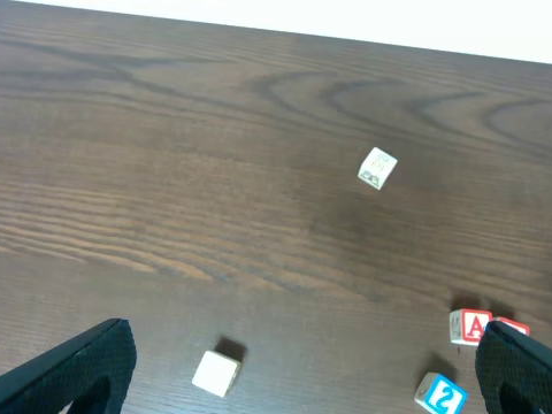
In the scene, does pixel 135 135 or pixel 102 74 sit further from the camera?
pixel 102 74

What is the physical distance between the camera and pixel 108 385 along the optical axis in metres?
0.088

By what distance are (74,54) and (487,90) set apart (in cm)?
55.2

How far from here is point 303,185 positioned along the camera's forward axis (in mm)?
432

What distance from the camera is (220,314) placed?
0.383m

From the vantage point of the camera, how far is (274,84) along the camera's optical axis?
1.597 ft

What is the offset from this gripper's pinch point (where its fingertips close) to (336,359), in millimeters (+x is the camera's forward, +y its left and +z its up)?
(266, -53, -115)

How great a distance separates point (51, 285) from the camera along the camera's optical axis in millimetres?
402

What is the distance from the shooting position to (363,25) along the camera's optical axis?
1.663ft

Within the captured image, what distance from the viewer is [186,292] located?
39.3 cm

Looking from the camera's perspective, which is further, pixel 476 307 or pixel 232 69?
pixel 232 69

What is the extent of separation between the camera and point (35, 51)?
0.524 meters

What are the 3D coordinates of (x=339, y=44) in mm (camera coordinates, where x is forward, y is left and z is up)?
(507, -88, 223)

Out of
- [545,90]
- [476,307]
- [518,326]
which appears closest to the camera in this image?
[518,326]

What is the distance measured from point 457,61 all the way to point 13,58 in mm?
596

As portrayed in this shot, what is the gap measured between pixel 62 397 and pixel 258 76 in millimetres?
469

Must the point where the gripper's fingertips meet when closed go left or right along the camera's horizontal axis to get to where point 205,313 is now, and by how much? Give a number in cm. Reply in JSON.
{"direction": "left", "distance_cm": 7.7}

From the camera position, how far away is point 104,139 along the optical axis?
467mm

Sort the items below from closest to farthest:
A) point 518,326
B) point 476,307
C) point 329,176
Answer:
point 518,326
point 476,307
point 329,176

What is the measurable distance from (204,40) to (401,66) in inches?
10.68

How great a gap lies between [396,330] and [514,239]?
17.1 centimetres

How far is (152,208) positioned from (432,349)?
0.333m

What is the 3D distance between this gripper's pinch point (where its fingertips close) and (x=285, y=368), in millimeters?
293

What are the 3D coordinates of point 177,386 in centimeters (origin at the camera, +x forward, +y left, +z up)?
(36.1, 9.3, -17.1)

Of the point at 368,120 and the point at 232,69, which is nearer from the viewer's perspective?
the point at 368,120

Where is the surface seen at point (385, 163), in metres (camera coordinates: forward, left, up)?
(0.403, -0.121, 0.047)

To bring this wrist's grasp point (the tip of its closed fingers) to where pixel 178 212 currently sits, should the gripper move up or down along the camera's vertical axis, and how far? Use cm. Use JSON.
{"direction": "up", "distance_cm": 2.8}
